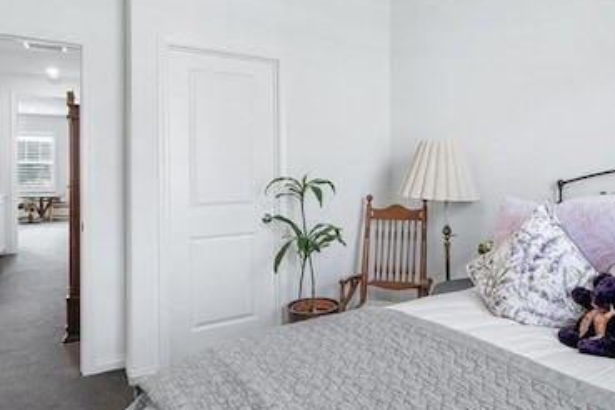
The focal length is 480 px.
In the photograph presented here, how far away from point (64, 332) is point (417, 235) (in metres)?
2.70

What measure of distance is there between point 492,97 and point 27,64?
18.6ft

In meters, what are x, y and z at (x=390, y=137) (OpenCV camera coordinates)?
(0.67, -0.54, 3.71)

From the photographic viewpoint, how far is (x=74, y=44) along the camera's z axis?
2.95 meters

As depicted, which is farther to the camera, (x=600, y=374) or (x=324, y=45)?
(x=324, y=45)

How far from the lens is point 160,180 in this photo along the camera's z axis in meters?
2.98

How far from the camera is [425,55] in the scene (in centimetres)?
324

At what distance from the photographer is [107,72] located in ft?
9.92

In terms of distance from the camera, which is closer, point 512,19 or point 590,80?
point 590,80

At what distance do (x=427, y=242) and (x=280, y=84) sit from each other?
1486 millimetres

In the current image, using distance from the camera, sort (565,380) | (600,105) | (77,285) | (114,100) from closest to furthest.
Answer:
1. (565,380)
2. (600,105)
3. (114,100)
4. (77,285)

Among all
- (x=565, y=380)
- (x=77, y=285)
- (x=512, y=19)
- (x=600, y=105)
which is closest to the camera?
(x=565, y=380)

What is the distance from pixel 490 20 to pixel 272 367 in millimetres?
2324

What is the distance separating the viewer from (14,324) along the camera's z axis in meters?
4.21

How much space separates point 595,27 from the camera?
6.75 feet

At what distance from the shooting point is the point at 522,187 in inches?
99.6

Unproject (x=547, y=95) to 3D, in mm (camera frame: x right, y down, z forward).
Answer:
(1265, -572, 2341)

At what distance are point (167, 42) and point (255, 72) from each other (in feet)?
1.93

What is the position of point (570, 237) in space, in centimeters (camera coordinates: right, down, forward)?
(96, 12, 165)

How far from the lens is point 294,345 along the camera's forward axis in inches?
57.7

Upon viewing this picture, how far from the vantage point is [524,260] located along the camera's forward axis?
1.60 metres

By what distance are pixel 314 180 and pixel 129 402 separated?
1634mm

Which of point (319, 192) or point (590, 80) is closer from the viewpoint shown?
point (590, 80)
